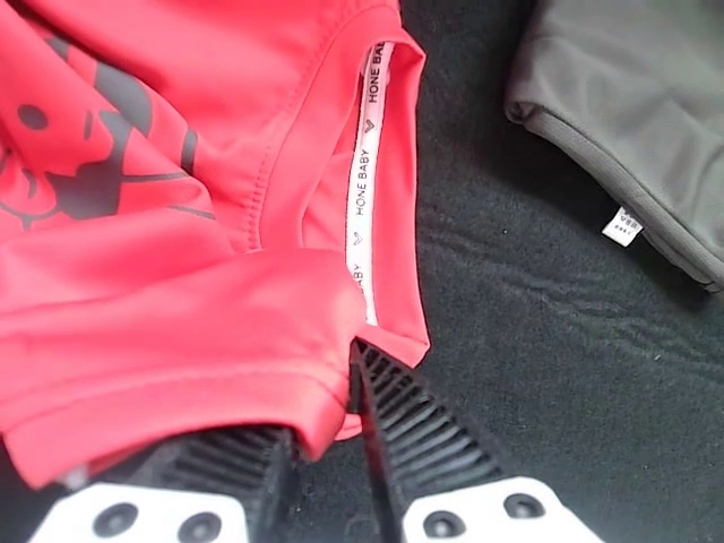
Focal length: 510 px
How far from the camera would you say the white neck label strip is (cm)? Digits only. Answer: 19.5
